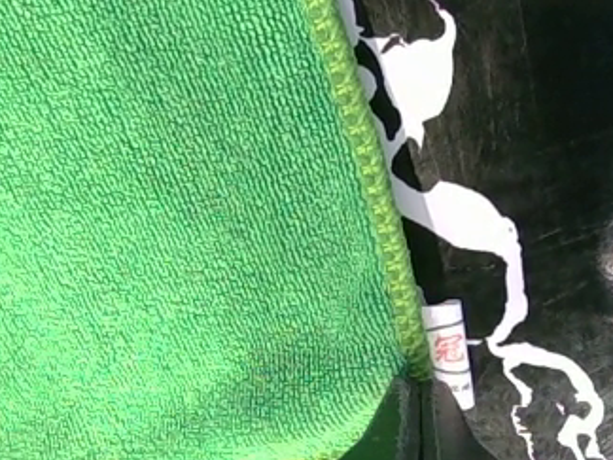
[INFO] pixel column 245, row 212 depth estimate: 15 cm
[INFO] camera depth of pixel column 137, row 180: 15 cm
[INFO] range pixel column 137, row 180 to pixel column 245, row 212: 2 cm
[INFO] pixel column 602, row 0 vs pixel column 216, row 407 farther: Pixel column 216, row 407
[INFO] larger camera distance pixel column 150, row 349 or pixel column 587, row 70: Pixel column 150, row 349
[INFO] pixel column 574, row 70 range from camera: 12 cm
